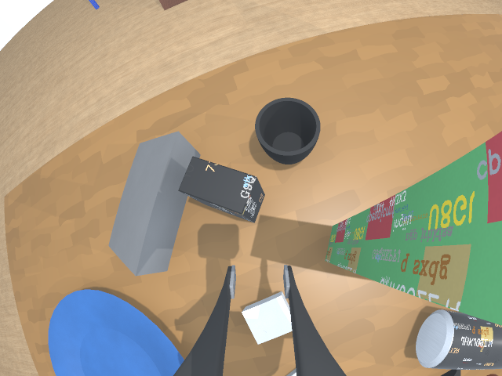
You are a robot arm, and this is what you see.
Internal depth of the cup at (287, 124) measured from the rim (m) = 0.044
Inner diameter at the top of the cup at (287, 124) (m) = 0.044
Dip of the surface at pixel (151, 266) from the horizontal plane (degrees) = 90
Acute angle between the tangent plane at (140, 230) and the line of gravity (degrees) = 55
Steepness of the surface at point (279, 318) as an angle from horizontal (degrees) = 0
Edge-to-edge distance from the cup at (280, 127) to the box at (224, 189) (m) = 0.025
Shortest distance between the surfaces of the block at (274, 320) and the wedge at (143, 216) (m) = 0.081
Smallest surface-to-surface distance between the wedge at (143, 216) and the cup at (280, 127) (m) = 0.060
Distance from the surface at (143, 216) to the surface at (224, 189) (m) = 0.074
